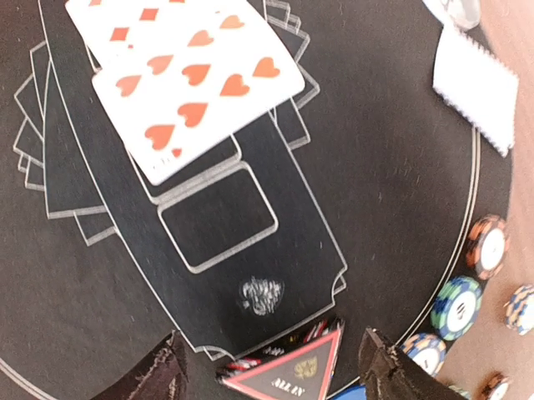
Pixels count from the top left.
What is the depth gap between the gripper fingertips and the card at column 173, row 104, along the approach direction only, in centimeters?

6.0 centimeters

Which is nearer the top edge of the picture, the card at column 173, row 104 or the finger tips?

the card at column 173, row 104

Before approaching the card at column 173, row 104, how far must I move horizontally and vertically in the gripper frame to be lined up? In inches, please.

1.8 inches left and 3.1 inches up

